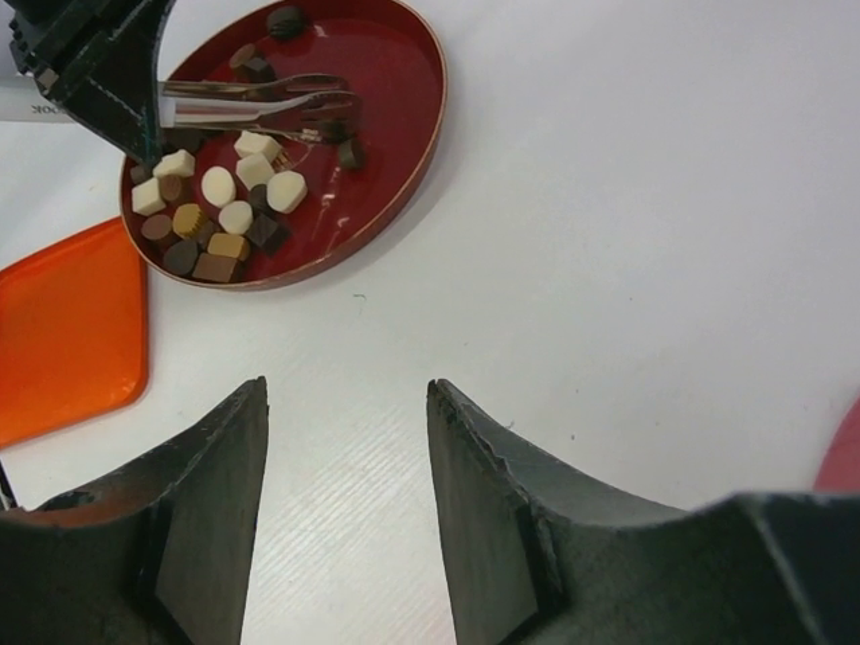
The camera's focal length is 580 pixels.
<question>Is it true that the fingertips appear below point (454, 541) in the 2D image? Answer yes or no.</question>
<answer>No</answer>
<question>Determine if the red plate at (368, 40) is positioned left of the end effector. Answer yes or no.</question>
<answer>No</answer>
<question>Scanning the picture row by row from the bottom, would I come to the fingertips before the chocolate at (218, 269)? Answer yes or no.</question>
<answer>Yes</answer>
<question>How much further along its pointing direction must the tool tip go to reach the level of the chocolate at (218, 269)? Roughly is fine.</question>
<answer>234 mm</answer>
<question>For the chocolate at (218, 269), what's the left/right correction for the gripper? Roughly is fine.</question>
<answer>Left 101 mm</answer>
